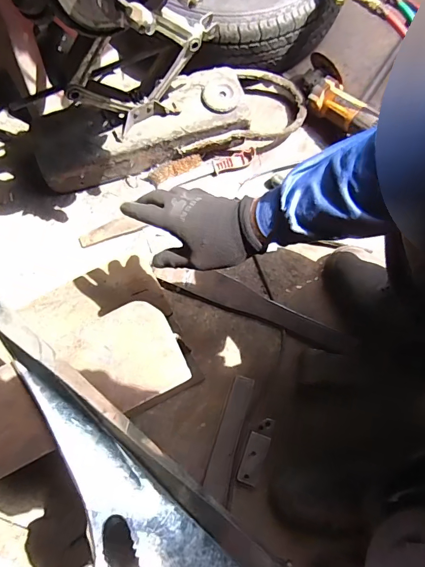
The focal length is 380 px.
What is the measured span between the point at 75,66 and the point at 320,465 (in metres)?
1.045

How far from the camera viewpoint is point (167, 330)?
49.6 cm

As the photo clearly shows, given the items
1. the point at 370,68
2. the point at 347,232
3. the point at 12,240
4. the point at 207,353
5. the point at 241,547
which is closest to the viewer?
the point at 347,232

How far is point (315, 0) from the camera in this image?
796 millimetres

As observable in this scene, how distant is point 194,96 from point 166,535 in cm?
74.5

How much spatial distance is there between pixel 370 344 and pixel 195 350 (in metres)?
0.325

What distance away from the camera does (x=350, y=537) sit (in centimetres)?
61.0

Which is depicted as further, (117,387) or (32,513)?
(32,513)

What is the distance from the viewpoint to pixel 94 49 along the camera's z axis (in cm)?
57.7

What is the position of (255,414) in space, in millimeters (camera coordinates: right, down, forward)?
(80, 241, 697)

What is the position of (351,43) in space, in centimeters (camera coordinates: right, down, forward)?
(33.7, -57.9, 94.0)

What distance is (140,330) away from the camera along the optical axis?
0.494 m

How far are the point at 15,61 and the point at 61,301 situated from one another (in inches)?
18.94

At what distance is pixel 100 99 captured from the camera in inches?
26.33

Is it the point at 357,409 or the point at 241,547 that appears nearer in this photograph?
the point at 241,547

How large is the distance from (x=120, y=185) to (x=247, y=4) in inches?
17.28

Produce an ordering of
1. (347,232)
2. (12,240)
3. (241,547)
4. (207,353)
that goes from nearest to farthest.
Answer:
(347,232) < (241,547) < (207,353) < (12,240)

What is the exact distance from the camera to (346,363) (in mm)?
694

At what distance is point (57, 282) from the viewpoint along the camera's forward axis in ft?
2.545

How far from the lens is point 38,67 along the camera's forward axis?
78.8 centimetres

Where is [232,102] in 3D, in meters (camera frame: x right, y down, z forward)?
(0.040, -0.363, 0.780)

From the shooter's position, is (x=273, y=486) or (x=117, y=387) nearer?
(x=117, y=387)
